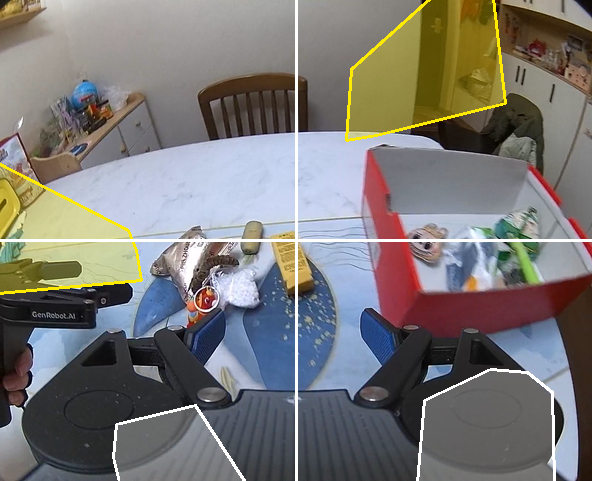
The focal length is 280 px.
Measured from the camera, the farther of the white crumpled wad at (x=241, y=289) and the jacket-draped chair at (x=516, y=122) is the jacket-draped chair.
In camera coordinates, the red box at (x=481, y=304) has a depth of 19 centimeters.
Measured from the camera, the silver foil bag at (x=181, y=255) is 32 centimeters away.
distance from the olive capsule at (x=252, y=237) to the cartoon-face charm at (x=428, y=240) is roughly 22 centimeters
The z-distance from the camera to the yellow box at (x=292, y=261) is 30 centimeters.
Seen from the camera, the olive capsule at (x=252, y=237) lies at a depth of 36 centimeters.
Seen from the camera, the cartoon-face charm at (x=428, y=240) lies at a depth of 31 centimeters.
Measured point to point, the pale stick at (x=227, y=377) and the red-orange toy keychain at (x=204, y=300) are 9 centimeters apart.
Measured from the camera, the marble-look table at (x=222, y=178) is 49 centimeters away.
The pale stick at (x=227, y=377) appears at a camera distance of 25 centimeters.
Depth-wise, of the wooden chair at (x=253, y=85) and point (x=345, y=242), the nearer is point (x=345, y=242).
